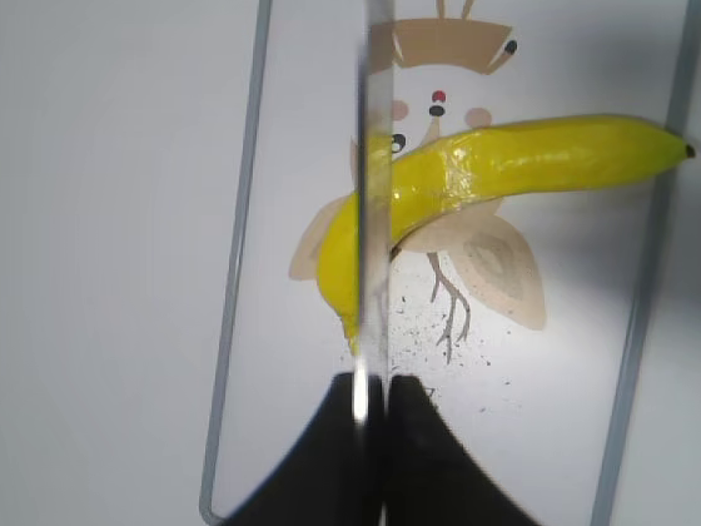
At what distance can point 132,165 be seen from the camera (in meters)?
0.39

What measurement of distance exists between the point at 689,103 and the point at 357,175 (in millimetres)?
159

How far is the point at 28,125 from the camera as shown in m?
0.42

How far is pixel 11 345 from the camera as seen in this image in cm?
45.3

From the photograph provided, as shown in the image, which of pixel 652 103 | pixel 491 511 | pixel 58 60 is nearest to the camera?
pixel 491 511

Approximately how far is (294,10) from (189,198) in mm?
127

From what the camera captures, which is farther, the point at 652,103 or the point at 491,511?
the point at 652,103

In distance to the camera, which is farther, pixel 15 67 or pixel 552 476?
pixel 15 67

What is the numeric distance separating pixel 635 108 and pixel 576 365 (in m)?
0.12

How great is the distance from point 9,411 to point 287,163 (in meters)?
0.29

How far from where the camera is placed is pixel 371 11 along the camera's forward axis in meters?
0.32

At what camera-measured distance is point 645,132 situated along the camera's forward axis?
0.26 m

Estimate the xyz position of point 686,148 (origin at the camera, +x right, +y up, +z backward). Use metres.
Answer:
(0.143, 0.049, -0.260)

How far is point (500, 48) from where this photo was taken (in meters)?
0.30

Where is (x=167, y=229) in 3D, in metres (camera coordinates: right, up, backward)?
(-0.115, 0.021, -0.389)

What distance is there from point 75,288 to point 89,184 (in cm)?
7.2

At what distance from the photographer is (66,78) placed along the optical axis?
1.333 ft

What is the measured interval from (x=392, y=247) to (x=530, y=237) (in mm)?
70

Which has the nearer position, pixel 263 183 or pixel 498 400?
pixel 498 400

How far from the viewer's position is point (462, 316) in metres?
0.32

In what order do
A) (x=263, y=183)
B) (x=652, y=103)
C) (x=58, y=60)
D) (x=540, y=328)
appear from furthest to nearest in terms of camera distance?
(x=58, y=60), (x=263, y=183), (x=540, y=328), (x=652, y=103)

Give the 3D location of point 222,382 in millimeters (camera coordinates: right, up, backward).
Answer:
(-79, -74, -383)

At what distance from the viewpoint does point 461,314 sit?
1.046 feet
